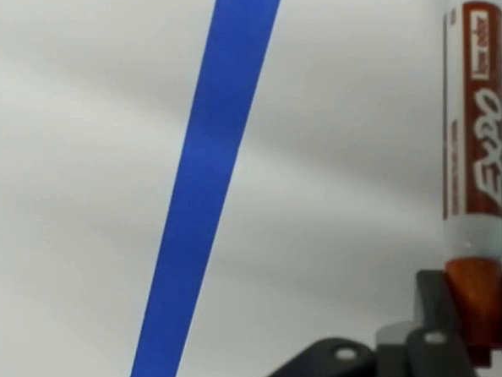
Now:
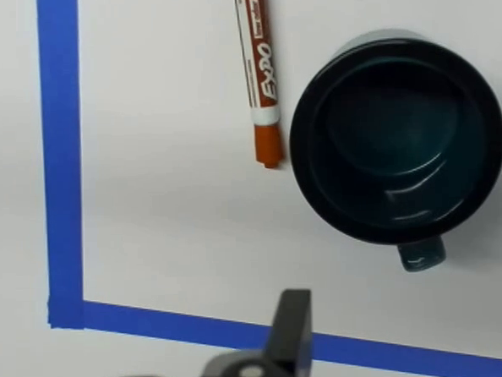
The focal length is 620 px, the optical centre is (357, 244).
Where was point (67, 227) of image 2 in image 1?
[174, 307]
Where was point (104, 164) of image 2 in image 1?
[246, 245]
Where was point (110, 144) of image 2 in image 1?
[261, 224]
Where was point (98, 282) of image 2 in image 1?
[198, 369]
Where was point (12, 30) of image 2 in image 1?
[165, 58]
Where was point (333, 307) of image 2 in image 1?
out of view
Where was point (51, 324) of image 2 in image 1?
out of view
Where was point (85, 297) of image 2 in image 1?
out of view
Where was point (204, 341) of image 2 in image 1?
out of view
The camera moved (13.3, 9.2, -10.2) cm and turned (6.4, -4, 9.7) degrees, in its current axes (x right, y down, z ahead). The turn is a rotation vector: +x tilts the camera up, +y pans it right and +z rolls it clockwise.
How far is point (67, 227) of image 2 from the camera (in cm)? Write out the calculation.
Same point in image 1: (174, 307)
Lens distortion: small
With the camera's turn undone = (174, 307) rotated by (-6.4, 4, -9.7) degrees = (236, 403)
Disparity in y = 403 − 227 = 176 px
Pixels from centre = 403 − 244 = 159 px
Depth = (focal length × move down − pixels from centre × move ahead) ÷ disparity = (620 × 9.2 − 159 × (-10.2)) ÷ 176 = (5704 − (-1621.8)) ÷ 176 = 7325.8 ÷ 176 = 41.6 cm
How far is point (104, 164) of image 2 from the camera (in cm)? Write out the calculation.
Same point in image 1: (246, 245)
Lens distortion: small
With the camera's turn undone = (246, 245) rotated by (-6.4, 4, -9.7) degrees = (297, 329)
Disparity in x = 297 − 104 = 193 px
Pixels from centre = 297 − 357 = -60 px
Depth = (focal length × move right − pixels from centre × move ahead) ÷ disparity = (620 × 13.3 − (-60) × (-10.2)) ÷ 193 = (8246 − 612) ÷ 193 = 7634 ÷ 193 = 39.6 cm
